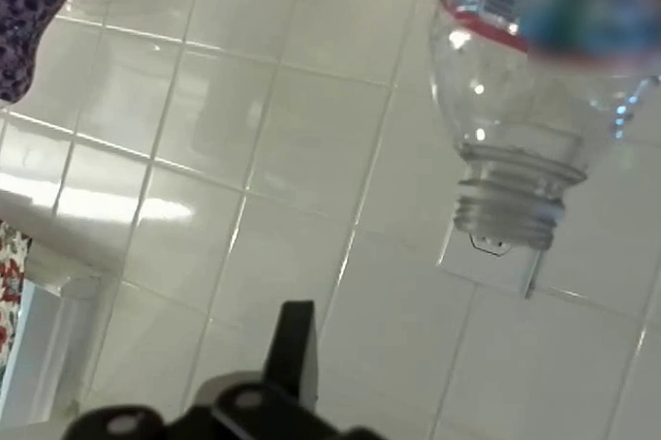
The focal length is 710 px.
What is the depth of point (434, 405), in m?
0.494
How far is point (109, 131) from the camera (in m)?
0.678
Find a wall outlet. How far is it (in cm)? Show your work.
Location: (488, 261)
Edges: (444, 248), (534, 274)
Size in the image = sqrt((534 - 444)**2 + (274 - 248)**2) = 94 px
Actual size ~ 6.5 cm
Distance = focal length * actual size / size in the image = 710 * 6.5 / 94 = 49.1 cm
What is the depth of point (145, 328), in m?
0.637
